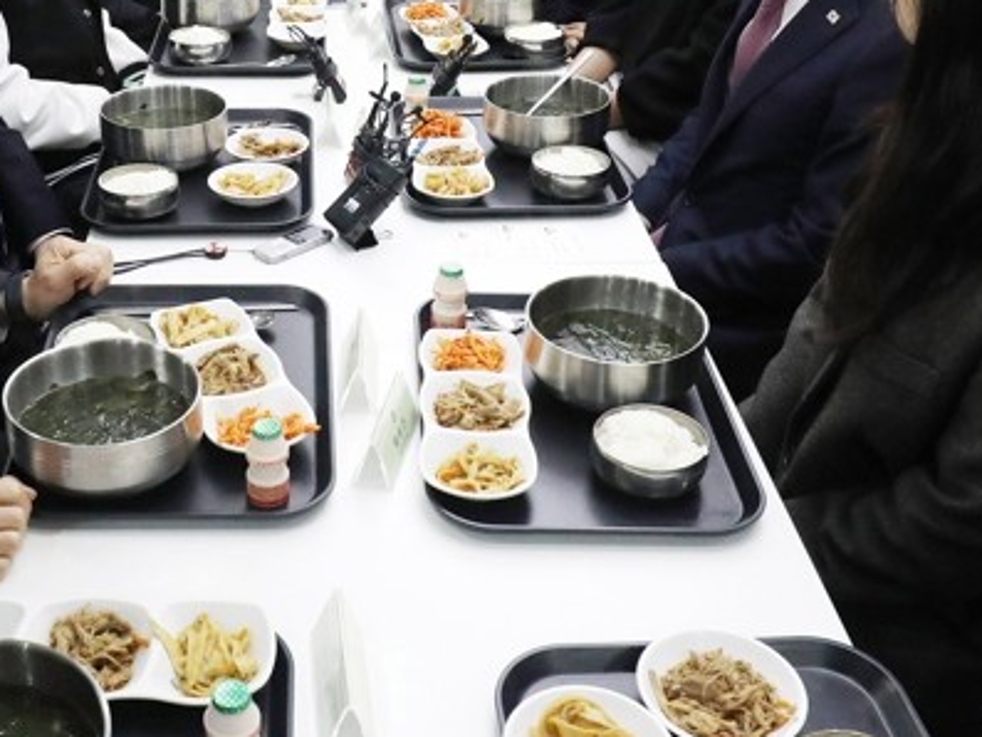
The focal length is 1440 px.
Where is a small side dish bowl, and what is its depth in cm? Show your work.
Position in the image: (733, 649)
Opposite edges: (636, 659), (810, 711)
Apparent size = √((810 - 636)² + (711 - 659)²) = 182 px
True size ≈ 11.8 cm
Distance from the camera = focal length · true size / apparent size = 1440 · 11.8 / 182 = 93.4 cm
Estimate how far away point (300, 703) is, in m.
0.949
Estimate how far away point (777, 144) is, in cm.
159.4
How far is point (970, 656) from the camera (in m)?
1.168
